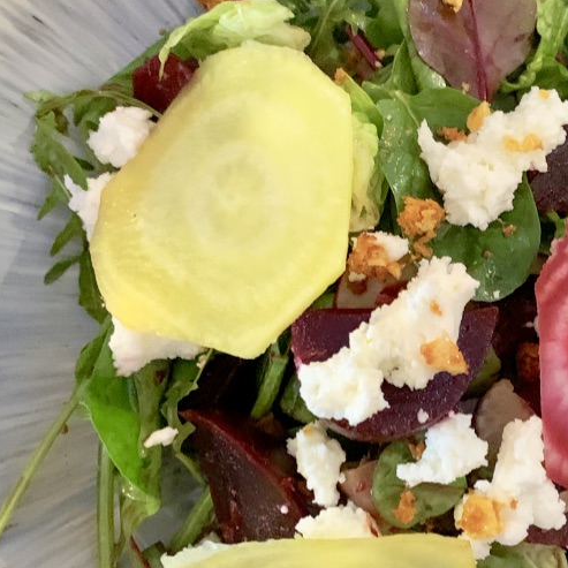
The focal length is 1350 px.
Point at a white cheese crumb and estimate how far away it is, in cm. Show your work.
Pixel: (391, 346)
Edge pixels: (317, 414), (466, 272)
Apparent span = √((466 - 317)² + (414 - 272)²) = 206 px
Actual span ≈ 4.1 cm
Distance = focal length · actual span / apparent span = 1350 · 4.1 / 206 = 26.9 cm
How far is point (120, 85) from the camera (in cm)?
28.5
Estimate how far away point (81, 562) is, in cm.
29.2
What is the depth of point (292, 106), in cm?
27.1
